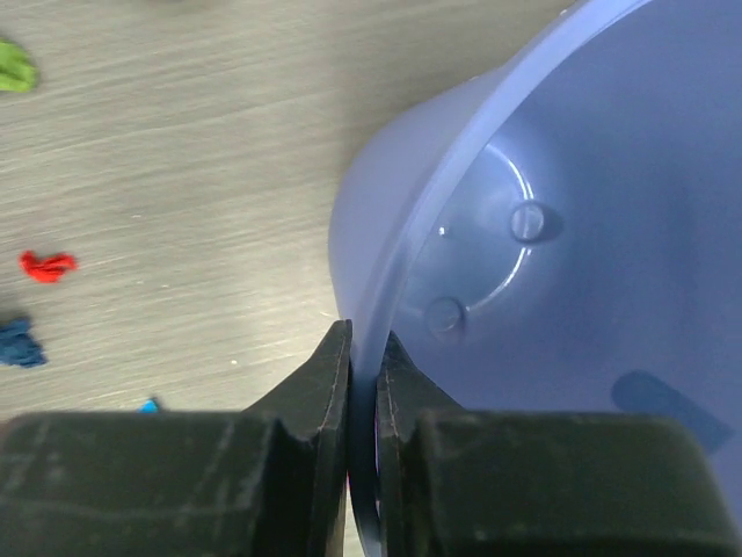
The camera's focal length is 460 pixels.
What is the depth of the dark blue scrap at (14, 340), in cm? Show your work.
Physical size: about 4.2 cm
Endpoints: (7, 325), (26, 367)
Size in pixels = sqrt((26 - 7)^2 + (367 - 325)^2) = 46 px
Distance from the camera = focal length * physical size / size in pixels = 460 * 4.2 / 46 = 42.0 cm
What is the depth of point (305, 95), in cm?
37.6
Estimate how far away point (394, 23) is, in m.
0.369
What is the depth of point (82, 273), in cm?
39.5
